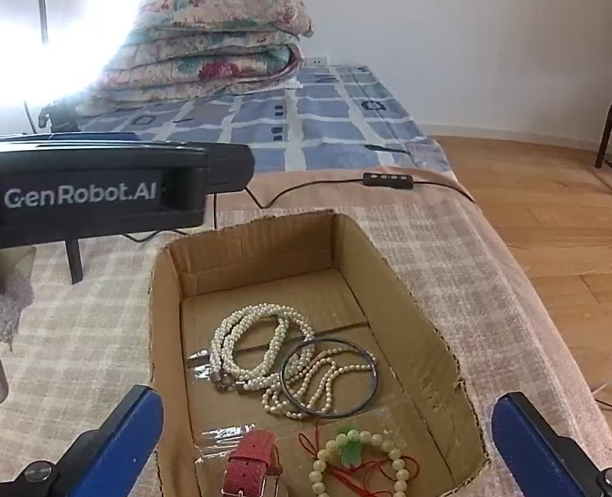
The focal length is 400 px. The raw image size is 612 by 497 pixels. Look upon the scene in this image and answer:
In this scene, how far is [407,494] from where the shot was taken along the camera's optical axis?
201 millimetres

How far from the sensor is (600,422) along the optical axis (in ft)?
0.778

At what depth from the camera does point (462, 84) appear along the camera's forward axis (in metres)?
1.524

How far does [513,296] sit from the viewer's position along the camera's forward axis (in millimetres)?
332

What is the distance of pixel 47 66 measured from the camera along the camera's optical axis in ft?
1.027

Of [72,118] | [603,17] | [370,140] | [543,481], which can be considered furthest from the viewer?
[603,17]

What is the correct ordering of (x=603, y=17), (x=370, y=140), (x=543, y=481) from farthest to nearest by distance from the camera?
(x=603, y=17), (x=370, y=140), (x=543, y=481)

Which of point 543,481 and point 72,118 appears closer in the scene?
point 543,481

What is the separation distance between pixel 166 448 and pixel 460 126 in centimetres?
176.9

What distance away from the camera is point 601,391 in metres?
0.582

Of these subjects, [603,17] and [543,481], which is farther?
[603,17]

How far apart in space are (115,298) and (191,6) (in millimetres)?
895

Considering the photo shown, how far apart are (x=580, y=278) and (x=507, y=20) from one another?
1.160 meters

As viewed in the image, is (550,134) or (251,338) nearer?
(251,338)

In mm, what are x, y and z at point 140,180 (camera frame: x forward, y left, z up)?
(87, 39, 16)

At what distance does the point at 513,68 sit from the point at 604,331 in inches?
49.68

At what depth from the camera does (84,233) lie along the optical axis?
0.079 m

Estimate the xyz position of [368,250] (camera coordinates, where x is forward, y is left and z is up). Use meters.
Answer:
(0.317, -0.050, -0.002)

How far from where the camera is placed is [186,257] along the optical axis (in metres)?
0.344

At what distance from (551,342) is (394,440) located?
193 millimetres

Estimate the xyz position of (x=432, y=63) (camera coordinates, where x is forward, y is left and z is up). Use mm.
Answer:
(1476, -518, 779)

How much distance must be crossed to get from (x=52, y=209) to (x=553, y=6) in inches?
76.61

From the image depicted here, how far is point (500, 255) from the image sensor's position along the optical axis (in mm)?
411
